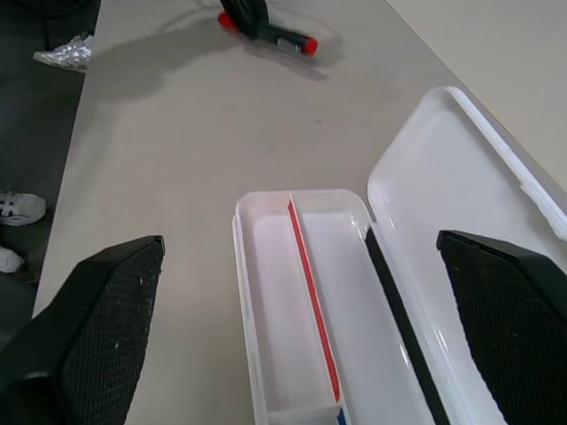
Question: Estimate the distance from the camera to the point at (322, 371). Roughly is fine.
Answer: 195 millimeters

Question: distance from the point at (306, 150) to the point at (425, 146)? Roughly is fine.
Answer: 102 millimeters

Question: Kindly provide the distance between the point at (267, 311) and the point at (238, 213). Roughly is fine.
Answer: 69 millimeters

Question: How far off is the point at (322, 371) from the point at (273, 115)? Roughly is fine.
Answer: 221 millimeters

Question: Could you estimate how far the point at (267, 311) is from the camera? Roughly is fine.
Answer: 217 millimeters

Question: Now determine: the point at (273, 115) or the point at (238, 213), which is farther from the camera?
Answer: the point at (273, 115)

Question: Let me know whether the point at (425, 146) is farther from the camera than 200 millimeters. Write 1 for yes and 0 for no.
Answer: 1

